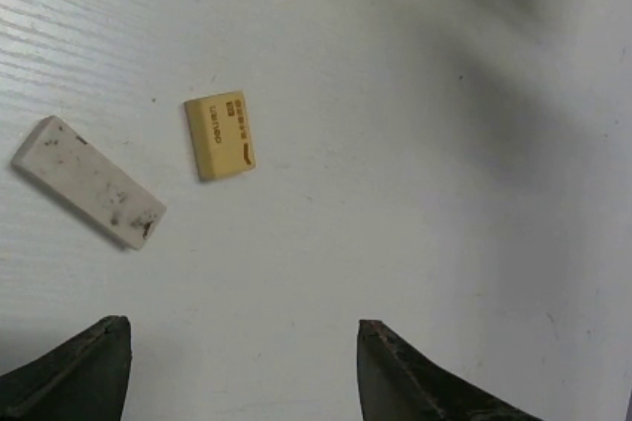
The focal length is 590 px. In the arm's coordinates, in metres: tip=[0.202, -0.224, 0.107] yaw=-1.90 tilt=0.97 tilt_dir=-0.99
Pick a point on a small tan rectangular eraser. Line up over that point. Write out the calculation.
Small tan rectangular eraser: pixel (219, 122)
Where the gripper would land: (82, 279)
Gap right in the picture ≈ 0.054 m
Gap up in the picture ≈ 0.060 m
Picture right, in the arm's axes = (cos(yaw), sin(yaw)) = (cos(-1.90), sin(-1.90)) = (-0.323, -0.946)
Picture up, in the arm's axes = (-sin(yaw), cos(yaw)) = (0.946, -0.323)
Move = gap right * picture right + gap up * picture up = 0.054 * (-0.323, -0.946) + 0.060 * (0.946, -0.323) = (0.039, -0.070) m
Goal = tip + move = (0.202, -0.224) + (0.039, -0.070) = (0.241, -0.294) m
Length of the move = sqrt(0.039^2 + (-0.070)^2) = 0.080 m
Lined up before moving (within 0.02 m)? 0.080 >= 0.02, so no
